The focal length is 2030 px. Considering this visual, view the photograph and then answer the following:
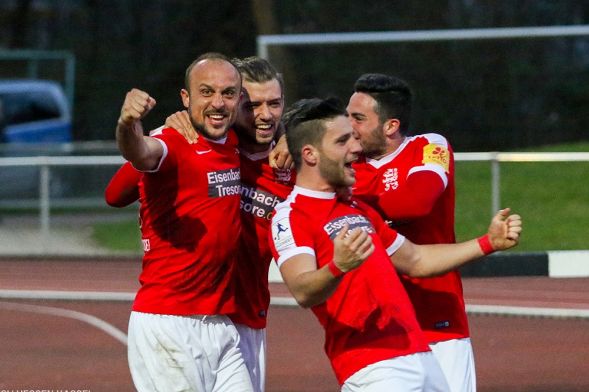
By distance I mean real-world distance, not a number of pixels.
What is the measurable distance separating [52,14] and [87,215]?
27.0 m

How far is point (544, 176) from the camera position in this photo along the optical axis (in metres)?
29.2

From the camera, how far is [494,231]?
336 inches

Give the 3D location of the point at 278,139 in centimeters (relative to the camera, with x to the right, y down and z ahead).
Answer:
(-7, -27, 951)

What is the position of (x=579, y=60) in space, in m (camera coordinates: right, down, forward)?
(4.52, -2.14, 32.15)

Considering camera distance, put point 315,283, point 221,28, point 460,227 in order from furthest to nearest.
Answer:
point 221,28 > point 460,227 > point 315,283

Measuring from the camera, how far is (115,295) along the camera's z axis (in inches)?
904

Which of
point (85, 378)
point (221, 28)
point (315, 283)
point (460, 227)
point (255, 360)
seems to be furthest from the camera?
point (221, 28)

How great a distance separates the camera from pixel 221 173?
8.87m

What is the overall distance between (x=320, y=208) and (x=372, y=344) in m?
0.62

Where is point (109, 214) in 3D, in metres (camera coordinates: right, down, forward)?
(-3.07, 0.31, 33.67)

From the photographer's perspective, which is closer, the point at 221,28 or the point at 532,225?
the point at 532,225

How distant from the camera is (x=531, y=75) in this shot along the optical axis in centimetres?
3154

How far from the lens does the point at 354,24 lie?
51.2 meters

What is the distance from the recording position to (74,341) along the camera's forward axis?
2005cm

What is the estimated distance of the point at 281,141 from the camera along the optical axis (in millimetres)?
9141

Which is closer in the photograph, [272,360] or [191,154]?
[191,154]

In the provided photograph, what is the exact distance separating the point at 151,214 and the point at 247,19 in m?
45.8

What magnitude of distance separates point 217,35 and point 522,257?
44.0 meters

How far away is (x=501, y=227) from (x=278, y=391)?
25.1ft

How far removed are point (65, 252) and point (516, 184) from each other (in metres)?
7.20

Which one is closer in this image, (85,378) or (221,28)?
(85,378)

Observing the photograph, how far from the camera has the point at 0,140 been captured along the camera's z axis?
1466 inches
